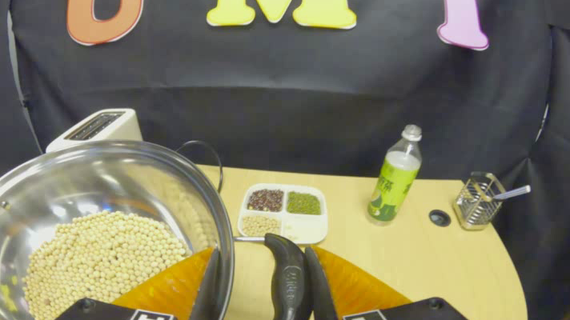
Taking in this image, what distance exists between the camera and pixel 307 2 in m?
0.498

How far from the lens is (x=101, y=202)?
0.212m

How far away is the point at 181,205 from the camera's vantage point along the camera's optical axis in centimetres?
20.1

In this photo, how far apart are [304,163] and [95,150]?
0.553 m

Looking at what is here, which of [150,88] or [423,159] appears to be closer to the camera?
[150,88]

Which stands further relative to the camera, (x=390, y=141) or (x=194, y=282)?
(x=390, y=141)

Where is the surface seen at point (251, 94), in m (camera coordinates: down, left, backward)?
(-0.182, 0.079, -0.600)

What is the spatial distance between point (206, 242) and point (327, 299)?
0.109 meters

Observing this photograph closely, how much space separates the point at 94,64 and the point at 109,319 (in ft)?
2.378

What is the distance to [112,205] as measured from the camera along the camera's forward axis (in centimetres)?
21.4

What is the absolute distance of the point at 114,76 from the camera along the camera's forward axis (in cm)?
53.8

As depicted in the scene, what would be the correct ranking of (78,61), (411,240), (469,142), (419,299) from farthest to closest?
1. (469,142)
2. (78,61)
3. (411,240)
4. (419,299)

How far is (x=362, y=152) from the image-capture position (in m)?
0.678

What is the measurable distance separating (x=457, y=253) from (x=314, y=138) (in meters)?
0.464

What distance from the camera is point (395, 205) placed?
0.423 metres

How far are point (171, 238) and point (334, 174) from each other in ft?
1.866

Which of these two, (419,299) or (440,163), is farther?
(440,163)

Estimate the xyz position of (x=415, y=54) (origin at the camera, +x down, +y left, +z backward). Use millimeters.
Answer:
(-289, -332, -533)

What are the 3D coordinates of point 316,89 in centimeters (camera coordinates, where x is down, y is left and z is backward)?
(-19.1, -7.8, -59.1)

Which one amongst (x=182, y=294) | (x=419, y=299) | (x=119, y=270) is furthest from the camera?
(x=419, y=299)

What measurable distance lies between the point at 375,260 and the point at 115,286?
1.244ft

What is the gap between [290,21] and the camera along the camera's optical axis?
1.713ft

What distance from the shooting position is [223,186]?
1.748ft
